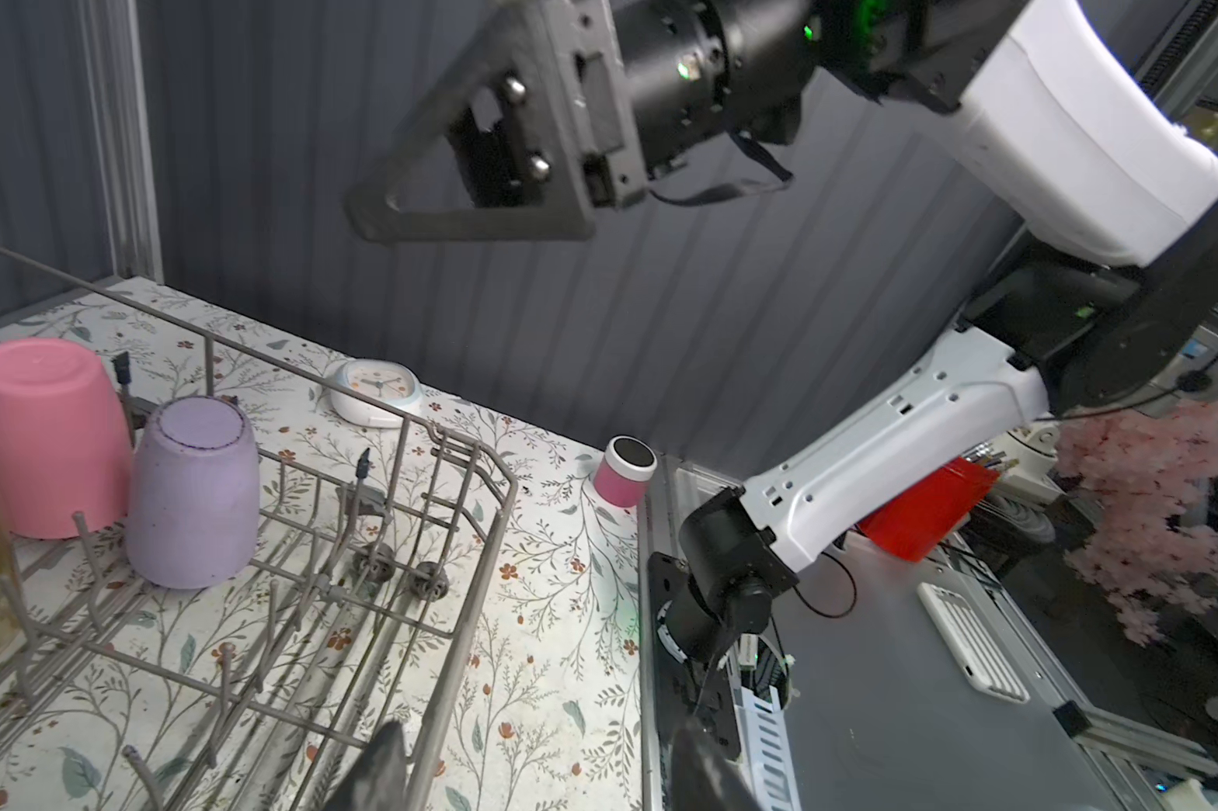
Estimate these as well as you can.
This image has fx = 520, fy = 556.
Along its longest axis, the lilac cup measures 4.7 inches.
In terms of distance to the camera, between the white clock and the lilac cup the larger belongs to the white clock.
